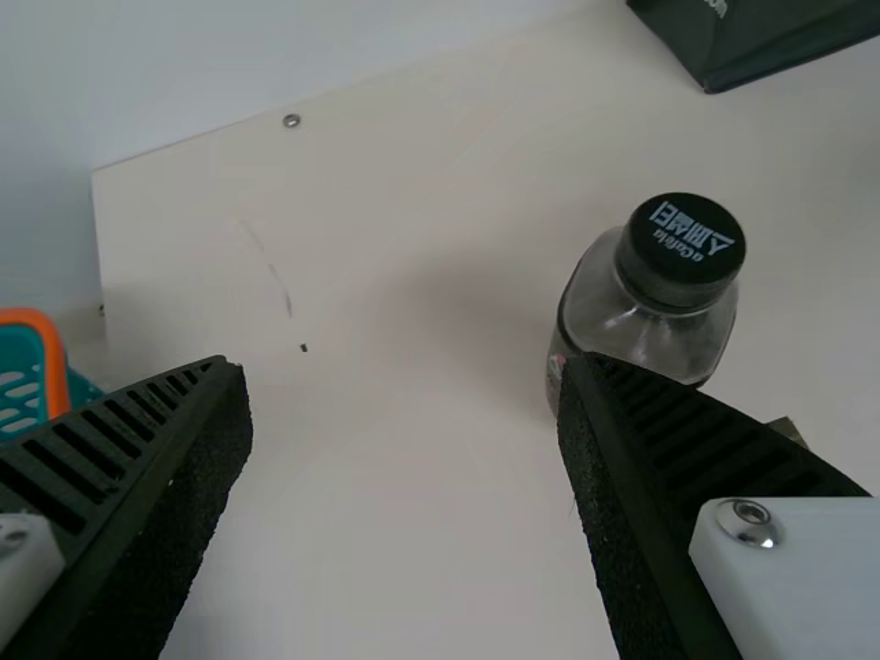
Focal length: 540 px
[request] Hooking the dark cap @ (679, 257) and towing it rightward across the picture would take it which way, toward the centre or away from the centre?
[reply] away from the centre
[request] Which vertical line of a 3x3 composition grid lies closer to the dark cap @ (679, 257): right or left?
[reply] right
